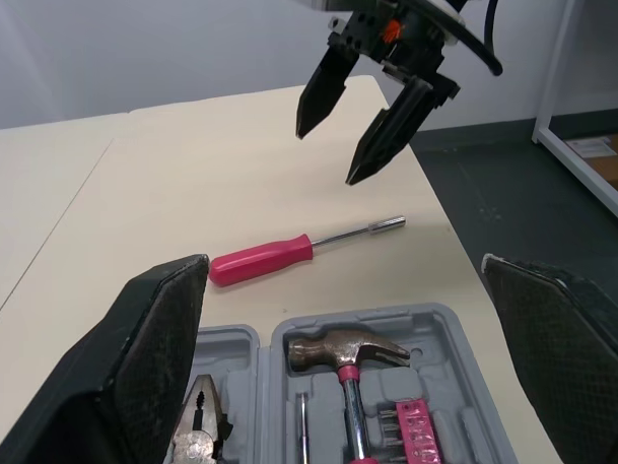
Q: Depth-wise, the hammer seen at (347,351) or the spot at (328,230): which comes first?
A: The hammer seen at (347,351)
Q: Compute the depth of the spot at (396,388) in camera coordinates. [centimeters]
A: 22.3 centimeters
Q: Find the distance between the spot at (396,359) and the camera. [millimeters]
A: 239 millimeters
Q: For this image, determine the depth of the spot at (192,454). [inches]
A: 8.3 inches
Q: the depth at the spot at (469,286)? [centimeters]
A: 29.0 centimeters
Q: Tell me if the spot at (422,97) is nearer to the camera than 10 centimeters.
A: No
